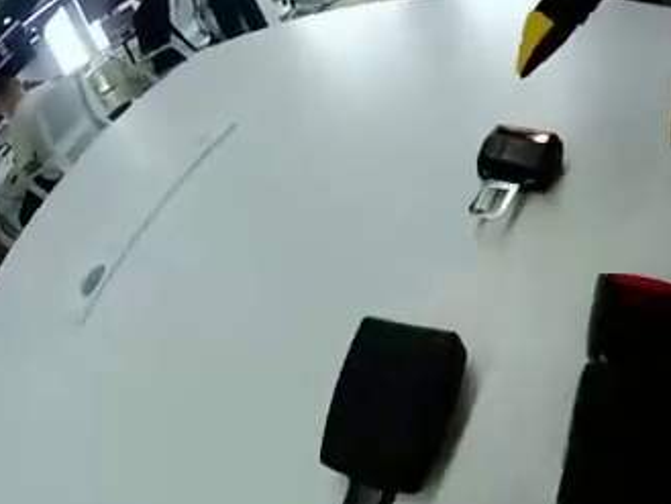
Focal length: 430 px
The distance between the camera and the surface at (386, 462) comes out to 0.17 m.
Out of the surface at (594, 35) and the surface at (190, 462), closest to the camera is the surface at (190, 462).
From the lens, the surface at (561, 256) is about 0.22 m away.
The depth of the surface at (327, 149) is 0.39 m.
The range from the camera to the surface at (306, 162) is 0.38 m.
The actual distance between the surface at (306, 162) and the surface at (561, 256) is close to 0.24 m.
